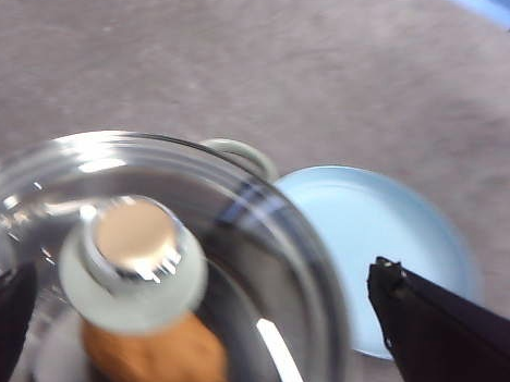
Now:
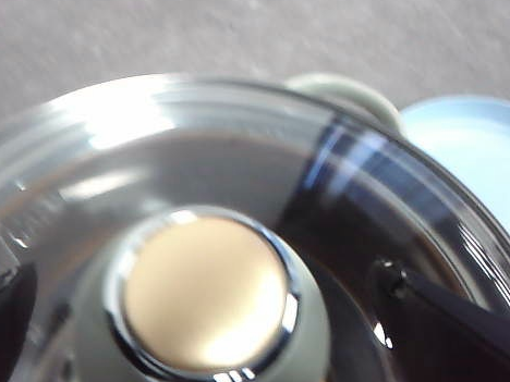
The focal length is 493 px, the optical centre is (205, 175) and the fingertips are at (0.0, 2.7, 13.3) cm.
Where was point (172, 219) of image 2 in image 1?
[123, 200]
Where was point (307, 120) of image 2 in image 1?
[213, 167]
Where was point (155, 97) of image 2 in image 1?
[113, 143]
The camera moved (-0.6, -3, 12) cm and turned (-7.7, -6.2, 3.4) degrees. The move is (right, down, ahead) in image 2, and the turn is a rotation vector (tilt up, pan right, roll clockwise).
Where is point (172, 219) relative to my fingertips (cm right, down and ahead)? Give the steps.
In image 1: (123, 200)
Lens distortion: small
Corrected for the turn = (123, 200) rotated by (7.7, 6.2, -3.4) degrees = (177, 137)
Parallax in y = 137 - 219 = -82 px
Pixels from centre = 137 - 175 = -38 px
Depth = (focal length * move down - pixels from centre * move ahead) / parallax = (493 * (-3) - (-38) * 12) / (-82) = (-1479 - (-456)) / (-82) = -1023 / (-82) = 12.5 cm
Right of the camera = (x - centre x) * depth / focal length = (172 - 205) * 12.5 / 493 = -0.8 cm
Down from the camera = (y - centre y) * depth / focal length = (219 - 175) * 12.5 / 493 = 1.1 cm
From the fingertips = (right, down, depth) - fingertips = (-0.8, 1.1, 12.5) - (0.0, 2.7, 13.3) = (-0.8, -1.6, -0.8) cm
Is that point where the fingertips would close? no
